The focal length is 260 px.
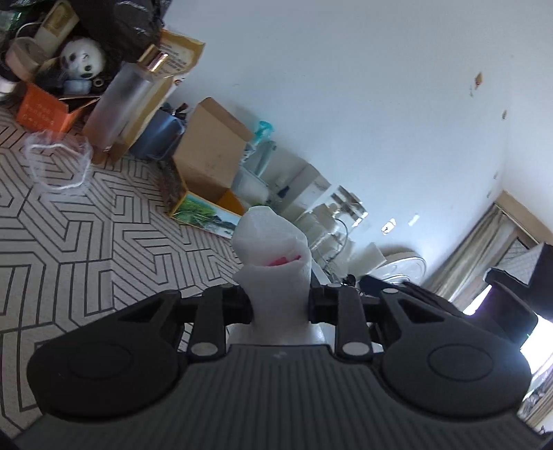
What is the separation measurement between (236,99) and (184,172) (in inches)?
9.25

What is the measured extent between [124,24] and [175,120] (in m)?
0.207

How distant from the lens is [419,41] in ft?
2.141

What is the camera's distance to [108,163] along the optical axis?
334mm

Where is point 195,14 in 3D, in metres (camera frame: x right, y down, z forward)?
(-0.174, -0.415, 0.397)

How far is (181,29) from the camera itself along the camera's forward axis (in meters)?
0.407

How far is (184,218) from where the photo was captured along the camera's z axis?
0.382 metres

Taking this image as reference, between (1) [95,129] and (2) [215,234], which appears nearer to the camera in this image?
(1) [95,129]

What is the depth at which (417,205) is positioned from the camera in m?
1.298

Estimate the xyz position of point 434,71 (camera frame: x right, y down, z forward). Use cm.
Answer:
(61.3, -55.9, 76.6)

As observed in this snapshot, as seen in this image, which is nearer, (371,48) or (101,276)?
(101,276)

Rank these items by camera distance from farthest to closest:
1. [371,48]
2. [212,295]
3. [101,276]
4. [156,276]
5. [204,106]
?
[371,48] → [204,106] → [156,276] → [101,276] → [212,295]

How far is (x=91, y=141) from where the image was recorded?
278 mm

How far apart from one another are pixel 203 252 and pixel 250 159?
1.110ft

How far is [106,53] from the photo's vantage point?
25.2 cm

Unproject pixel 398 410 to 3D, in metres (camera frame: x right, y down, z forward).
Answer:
(0.024, 0.039, 0.036)

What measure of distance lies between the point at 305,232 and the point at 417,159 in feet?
2.446

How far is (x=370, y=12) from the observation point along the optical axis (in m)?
0.536

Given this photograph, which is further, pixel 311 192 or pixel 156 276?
pixel 311 192

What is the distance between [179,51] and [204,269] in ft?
1.088

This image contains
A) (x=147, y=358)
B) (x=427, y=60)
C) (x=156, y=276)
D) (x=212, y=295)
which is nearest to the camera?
(x=147, y=358)

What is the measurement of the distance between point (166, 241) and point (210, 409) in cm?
31.5

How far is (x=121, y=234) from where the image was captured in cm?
25.8
